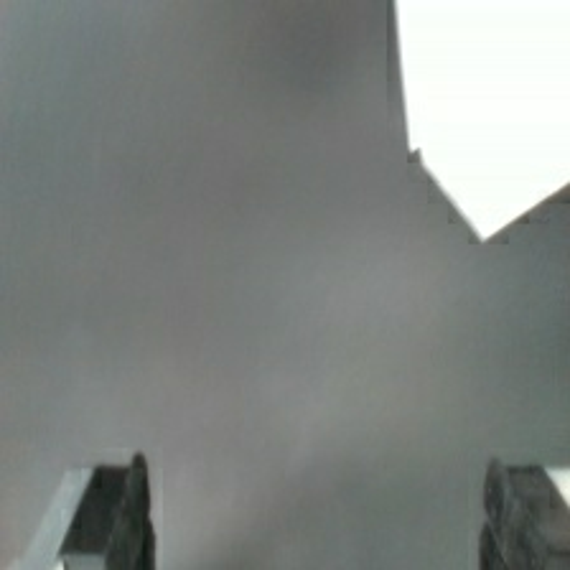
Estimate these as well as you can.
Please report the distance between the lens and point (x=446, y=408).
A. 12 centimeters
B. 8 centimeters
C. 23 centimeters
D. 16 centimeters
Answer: D
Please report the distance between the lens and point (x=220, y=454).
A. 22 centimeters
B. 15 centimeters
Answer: B
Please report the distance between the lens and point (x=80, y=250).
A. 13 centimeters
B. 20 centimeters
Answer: A
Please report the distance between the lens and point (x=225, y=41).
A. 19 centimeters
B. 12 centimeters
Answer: B
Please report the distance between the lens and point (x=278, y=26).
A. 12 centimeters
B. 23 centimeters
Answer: A
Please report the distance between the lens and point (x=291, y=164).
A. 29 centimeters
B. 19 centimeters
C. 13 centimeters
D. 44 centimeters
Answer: C
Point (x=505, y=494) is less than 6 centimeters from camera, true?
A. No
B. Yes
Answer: A
